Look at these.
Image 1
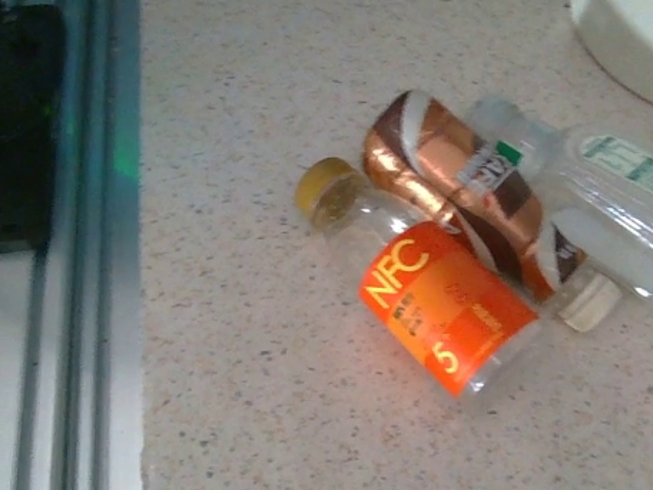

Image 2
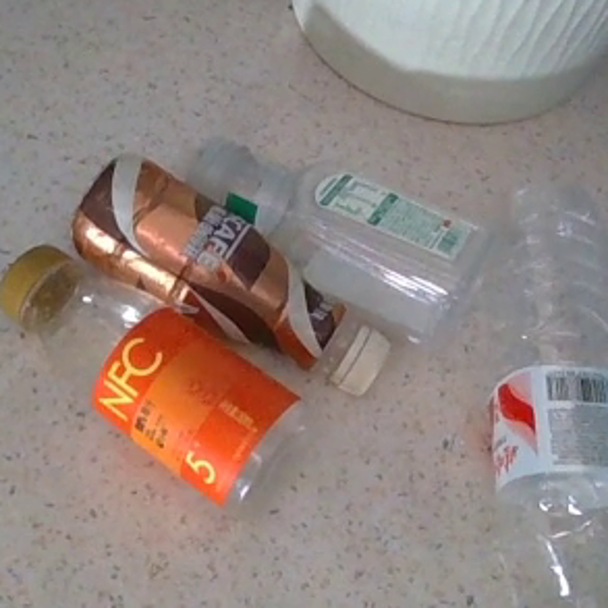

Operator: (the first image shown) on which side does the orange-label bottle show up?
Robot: right
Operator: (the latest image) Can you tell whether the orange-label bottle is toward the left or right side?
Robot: left
